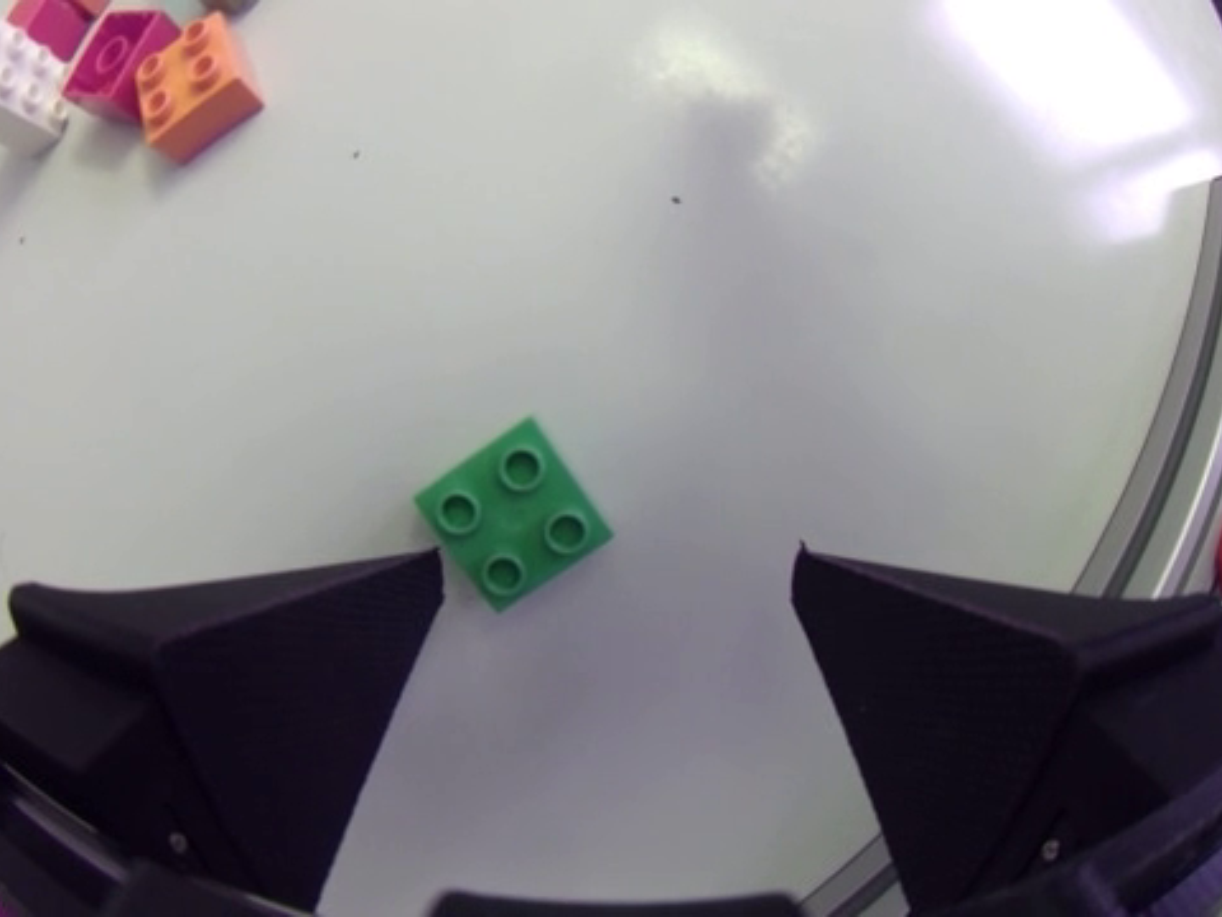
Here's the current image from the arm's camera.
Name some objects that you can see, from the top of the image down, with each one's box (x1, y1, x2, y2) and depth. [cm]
- orange toy brick: [135, 13, 262, 163]; 10.4 cm
- green toy brick: [415, 418, 614, 611]; 11.8 cm

